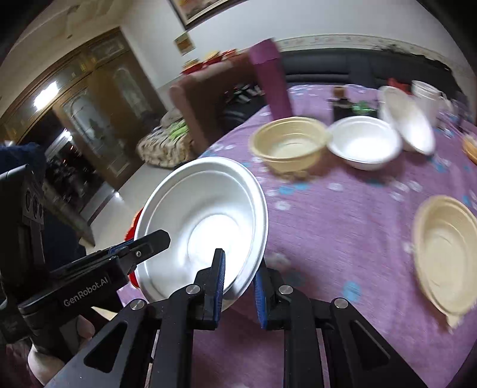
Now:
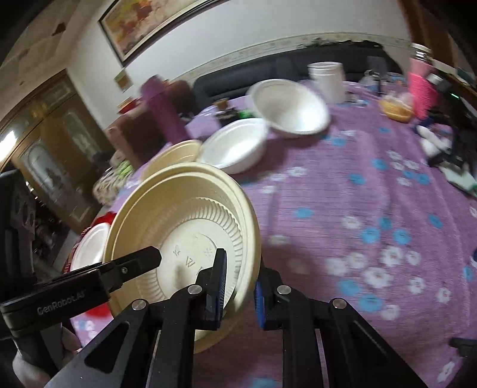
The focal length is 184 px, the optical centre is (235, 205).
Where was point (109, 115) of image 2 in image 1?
[164, 75]
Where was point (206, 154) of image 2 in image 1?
[334, 140]
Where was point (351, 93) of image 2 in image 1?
[440, 120]
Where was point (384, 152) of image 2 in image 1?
[468, 190]
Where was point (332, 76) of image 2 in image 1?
[433, 101]
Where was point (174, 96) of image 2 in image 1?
[241, 67]
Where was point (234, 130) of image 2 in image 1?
[359, 124]
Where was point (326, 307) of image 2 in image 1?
on the gripper
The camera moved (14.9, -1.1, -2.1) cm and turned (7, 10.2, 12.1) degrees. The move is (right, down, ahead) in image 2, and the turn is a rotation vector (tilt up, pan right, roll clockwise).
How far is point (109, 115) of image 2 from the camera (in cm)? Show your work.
Same point in image 1: (164, 75)
Lens distortion: too large to triangulate
Depth by eye ≈ 228.4 cm
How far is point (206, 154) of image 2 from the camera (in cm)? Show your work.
Same point in image 1: (334, 140)
Lens distortion: too large to triangulate
Depth by eye ≈ 32.5 cm
